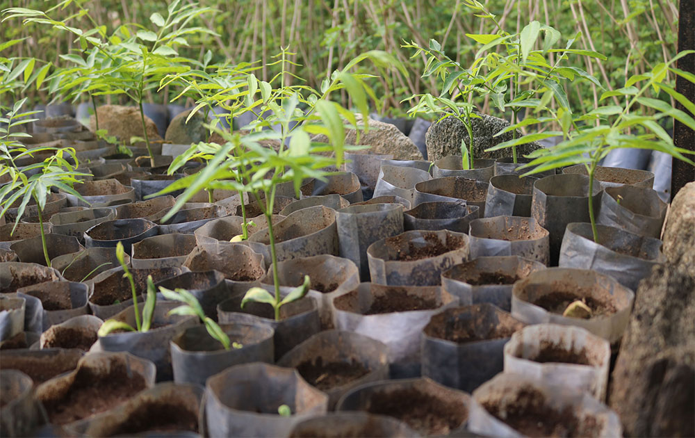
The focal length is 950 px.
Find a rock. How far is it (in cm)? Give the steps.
Location: (482, 138)
Edges: (425, 138), (541, 146)
Size in the image = √((541 - 425)² + (146 - 138)²) = 116 px
True size ≈ 17.4 cm
Depth = focal length · true size / size in the image = 950 · 17.4 / 116 = 142.5 cm
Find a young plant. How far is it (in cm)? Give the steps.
Location: (145, 309)
Edges: (122, 244), (131, 331)
Size in the image = √((131 - 122)² + (331 - 244)²) = 87 px
True size ≈ 8.4 cm
Depth = focal length · true size / size in the image = 950 · 8.4 / 87 = 91.7 cm
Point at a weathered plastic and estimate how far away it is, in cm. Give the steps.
Location: (574, 291)
Edges: (511, 290), (631, 308)
Size in the image = √((631 - 511)² + (308 - 290)²) = 121 px
True size ≈ 11.8 cm
Depth = focal length · true size / size in the image = 950 · 11.8 / 121 = 92.6 cm
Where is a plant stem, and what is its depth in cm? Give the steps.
Location: (42, 234)
Edges: (35, 196), (48, 267)
Size in the image = √((48 - 35)² + (267 - 196)²) = 72 px
True size ≈ 8.6 cm
Depth = focal length · true size / size in the image = 950 · 8.6 / 72 = 113.5 cm
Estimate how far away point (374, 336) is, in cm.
89.6
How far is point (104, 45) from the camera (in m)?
1.447
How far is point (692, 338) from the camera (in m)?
0.815
